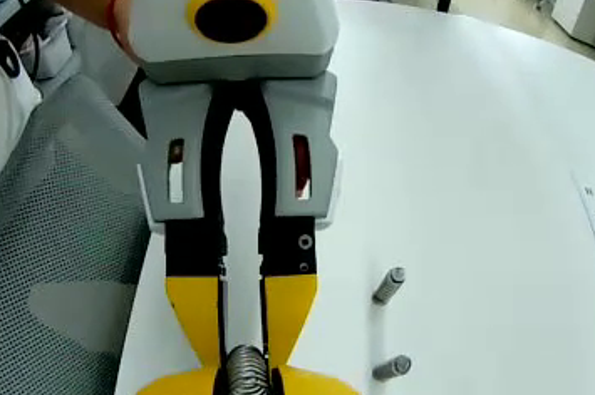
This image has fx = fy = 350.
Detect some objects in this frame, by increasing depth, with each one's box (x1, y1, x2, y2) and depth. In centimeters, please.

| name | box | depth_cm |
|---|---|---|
| small metal cylinder | [372, 355, 412, 382] | 21.8 |
| small metal cylinder | [372, 266, 406, 305] | 25.6 |

